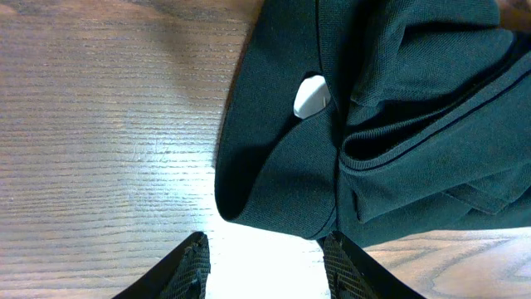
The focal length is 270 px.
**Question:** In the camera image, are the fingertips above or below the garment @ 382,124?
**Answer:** below

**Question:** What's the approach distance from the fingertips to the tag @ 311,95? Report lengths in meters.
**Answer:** around 0.093 m

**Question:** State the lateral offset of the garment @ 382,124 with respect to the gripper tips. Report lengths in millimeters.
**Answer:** 65 mm to the right

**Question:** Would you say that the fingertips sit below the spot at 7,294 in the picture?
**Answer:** no

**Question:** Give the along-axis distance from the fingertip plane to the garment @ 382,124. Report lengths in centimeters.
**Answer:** around 7.2 cm

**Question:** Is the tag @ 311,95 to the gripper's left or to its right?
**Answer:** right

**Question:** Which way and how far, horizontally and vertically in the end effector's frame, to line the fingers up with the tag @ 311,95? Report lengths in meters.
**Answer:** 0.027 m to the right, 0.029 m up

